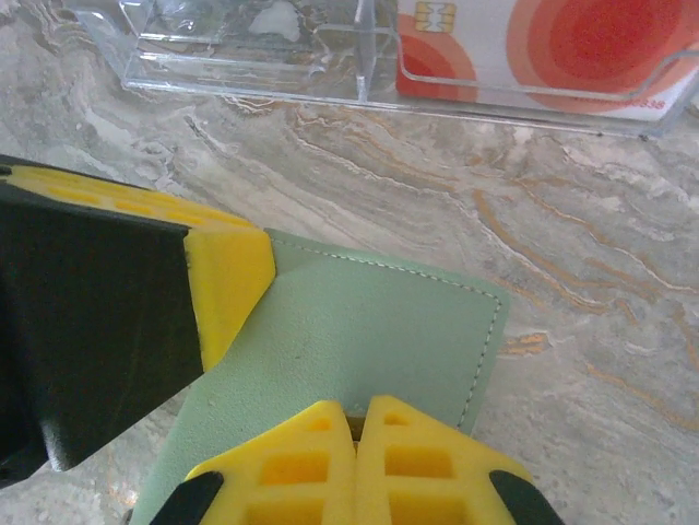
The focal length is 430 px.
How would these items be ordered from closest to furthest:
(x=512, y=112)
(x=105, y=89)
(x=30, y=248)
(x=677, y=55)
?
(x=30, y=248) → (x=677, y=55) → (x=512, y=112) → (x=105, y=89)

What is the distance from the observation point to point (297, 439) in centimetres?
7.4

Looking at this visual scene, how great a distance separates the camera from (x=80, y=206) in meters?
0.077

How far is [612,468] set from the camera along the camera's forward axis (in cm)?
11.4

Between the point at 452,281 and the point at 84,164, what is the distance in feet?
0.472

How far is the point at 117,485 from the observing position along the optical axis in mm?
129

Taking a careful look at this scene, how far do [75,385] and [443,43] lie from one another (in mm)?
132

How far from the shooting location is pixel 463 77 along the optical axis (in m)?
0.138

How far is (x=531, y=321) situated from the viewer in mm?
127

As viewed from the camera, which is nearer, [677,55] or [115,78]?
[677,55]

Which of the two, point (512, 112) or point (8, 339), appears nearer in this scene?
point (8, 339)

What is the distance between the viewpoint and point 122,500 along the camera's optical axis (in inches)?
5.02

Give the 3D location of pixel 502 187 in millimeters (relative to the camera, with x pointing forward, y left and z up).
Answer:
(139, -50, 25)

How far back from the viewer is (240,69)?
163 mm

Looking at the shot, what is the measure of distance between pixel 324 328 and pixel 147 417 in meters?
0.065

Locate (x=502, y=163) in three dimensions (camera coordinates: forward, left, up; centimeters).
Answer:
(14.1, -5.0, 3.3)

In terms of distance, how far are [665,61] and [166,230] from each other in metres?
0.139
